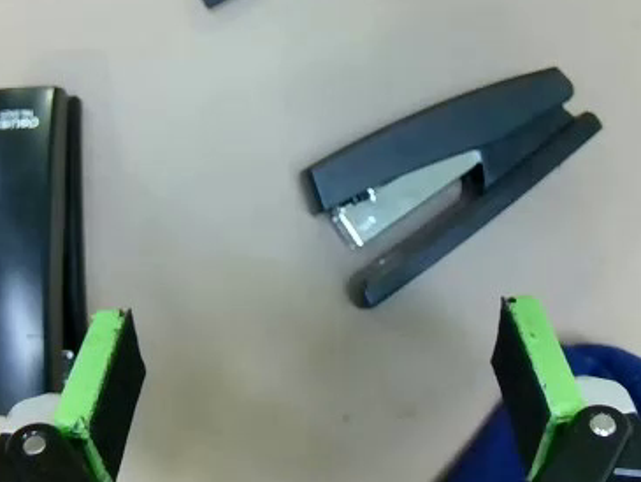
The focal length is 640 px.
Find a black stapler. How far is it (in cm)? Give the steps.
Location: (492, 139)
Opposite edges: (413, 115), (486, 225)
Span in pixels = √((486 - 413)² + (225 - 115)²) = 132 px
Actual span ≈ 5.0 cm
Depth = focal length · actual span / span in pixels = 640 · 5.0 / 132 = 24.2 cm
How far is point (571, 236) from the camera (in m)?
0.260
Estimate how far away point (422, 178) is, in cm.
23.5
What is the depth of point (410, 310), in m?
0.249
